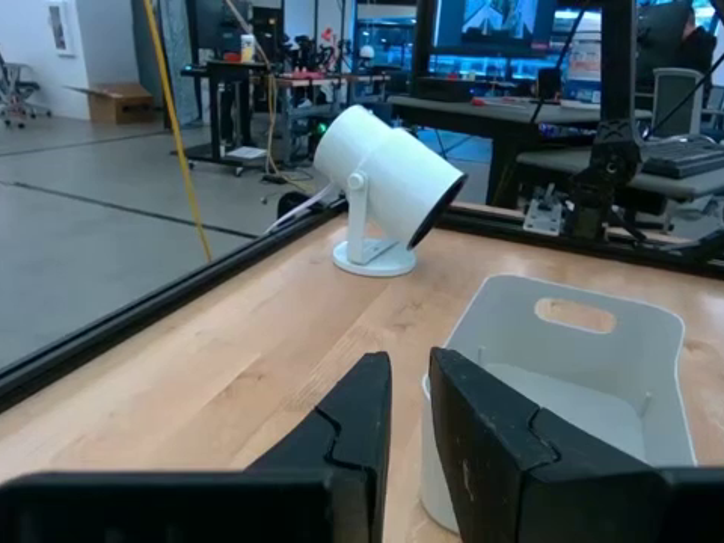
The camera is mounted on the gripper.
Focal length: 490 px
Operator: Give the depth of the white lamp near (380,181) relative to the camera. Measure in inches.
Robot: 20.8 in
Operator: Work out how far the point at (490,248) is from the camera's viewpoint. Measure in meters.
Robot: 0.683 m
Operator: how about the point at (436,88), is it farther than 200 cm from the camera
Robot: nope
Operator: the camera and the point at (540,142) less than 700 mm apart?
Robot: nope
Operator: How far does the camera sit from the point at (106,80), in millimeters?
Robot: 4997 mm
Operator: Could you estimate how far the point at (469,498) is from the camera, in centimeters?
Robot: 7.8 cm
